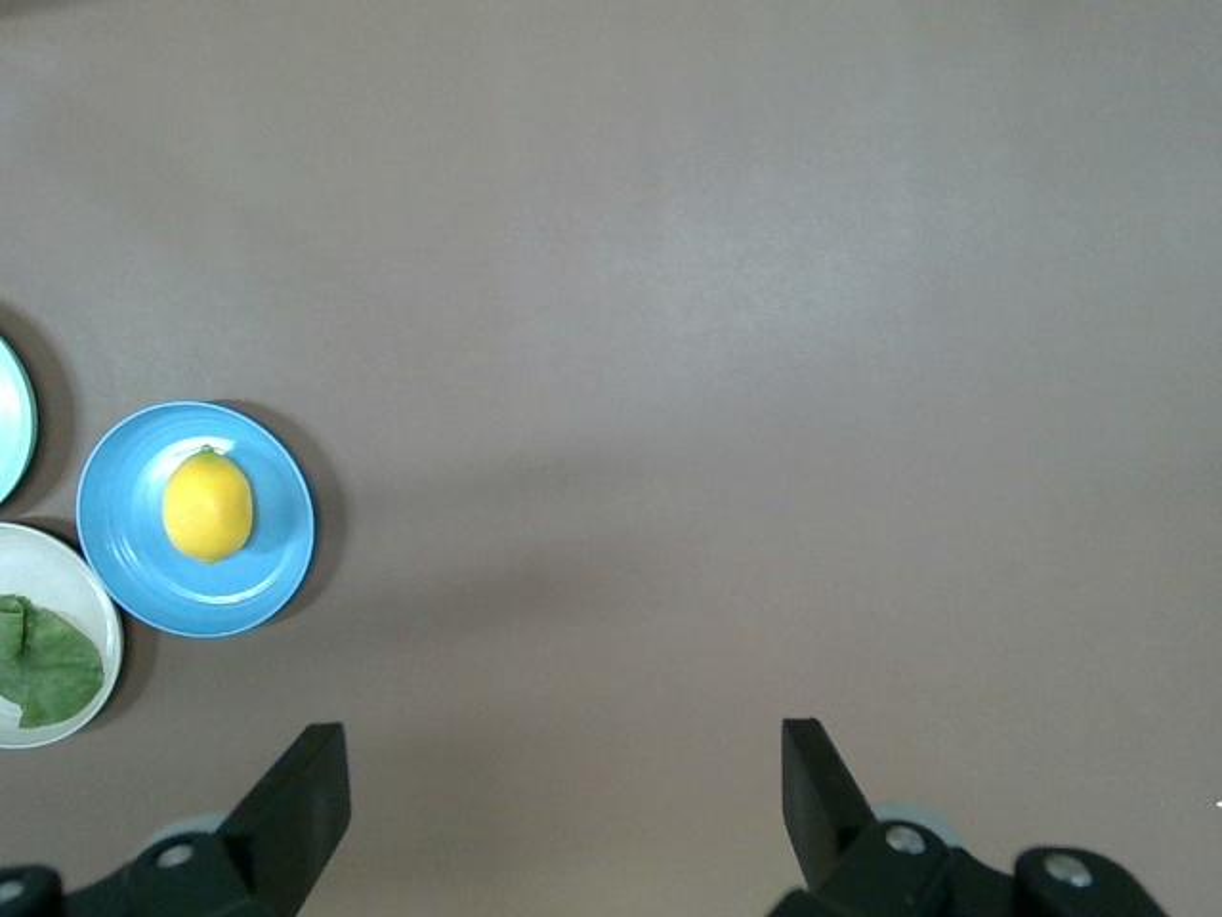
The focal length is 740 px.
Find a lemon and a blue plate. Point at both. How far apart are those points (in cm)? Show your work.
Lemon: pixel (205, 505), depth ≈ 56.6 cm
Blue plate: pixel (188, 597), depth ≈ 63.5 cm
Gap in the image plane ≈ 9.9 cm
Depth gap = 63.5 - 56.6 = 6.9 cm
Distance = √(gap in the image plane² + depth gap²) = √(9.9² + 6.9²) = 12.1 cm
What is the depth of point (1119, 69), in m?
0.559
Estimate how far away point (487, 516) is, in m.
0.625
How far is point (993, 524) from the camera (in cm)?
61.1
